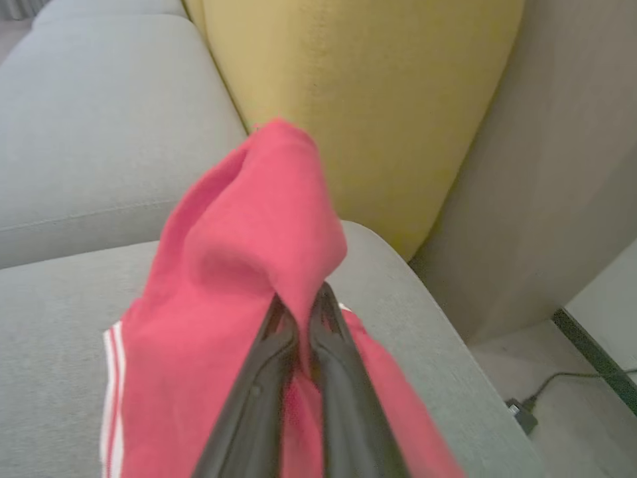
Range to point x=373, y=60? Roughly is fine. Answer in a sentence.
The camera sees point x=373, y=60 at a depth of 39 cm.
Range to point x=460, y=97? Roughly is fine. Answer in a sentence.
The camera sees point x=460, y=97 at a depth of 46 cm.
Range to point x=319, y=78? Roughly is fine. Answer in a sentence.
The camera sees point x=319, y=78 at a depth of 40 cm.
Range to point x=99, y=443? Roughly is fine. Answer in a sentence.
The camera sees point x=99, y=443 at a depth of 20 cm.
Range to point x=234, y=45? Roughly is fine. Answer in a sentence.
The camera sees point x=234, y=45 at a depth of 73 cm.
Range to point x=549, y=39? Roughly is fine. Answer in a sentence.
The camera sees point x=549, y=39 at a depth of 43 cm.
